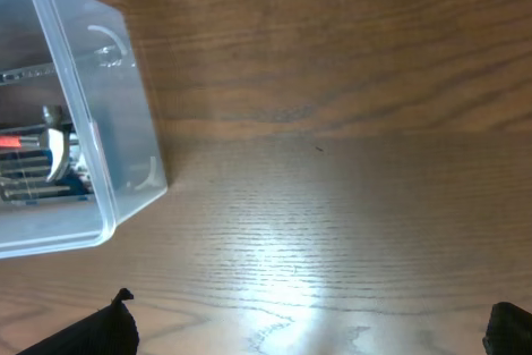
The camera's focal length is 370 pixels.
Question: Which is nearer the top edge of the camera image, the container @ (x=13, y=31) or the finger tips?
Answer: The container @ (x=13, y=31).

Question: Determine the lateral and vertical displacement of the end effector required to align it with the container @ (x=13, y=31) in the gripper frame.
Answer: Left 10.5 in, up 2.8 in.

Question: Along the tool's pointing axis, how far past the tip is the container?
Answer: 11.2 in.

